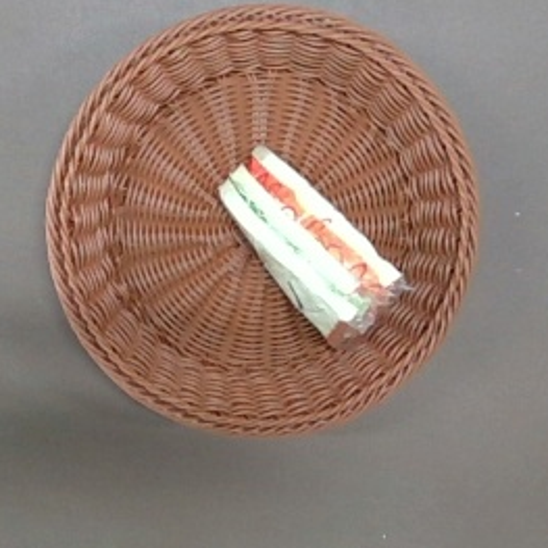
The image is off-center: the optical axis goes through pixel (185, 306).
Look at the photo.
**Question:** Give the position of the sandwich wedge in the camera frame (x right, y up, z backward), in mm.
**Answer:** (80, 40, -511)

